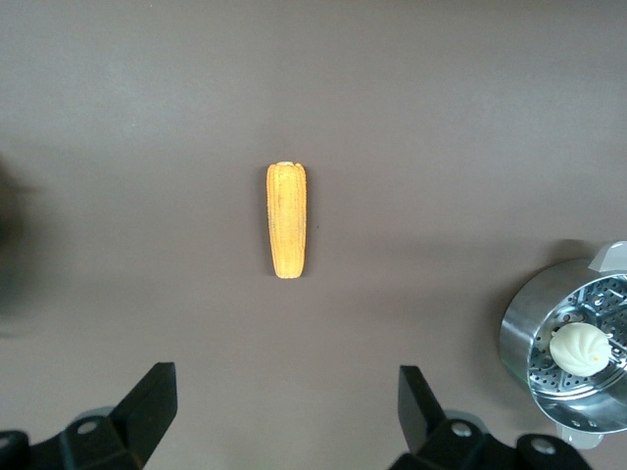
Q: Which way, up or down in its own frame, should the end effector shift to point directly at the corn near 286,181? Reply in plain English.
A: To aim directly at the corn near 286,181, the end effector must shift, in its own frame, up.
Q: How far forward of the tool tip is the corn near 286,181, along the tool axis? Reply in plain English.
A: Along where the gripper points, the separation between its tips and the corn near 286,181 is 32.5 centimetres.
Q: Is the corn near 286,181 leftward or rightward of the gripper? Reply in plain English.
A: Relative to my fingers, the corn near 286,181 is on my left.
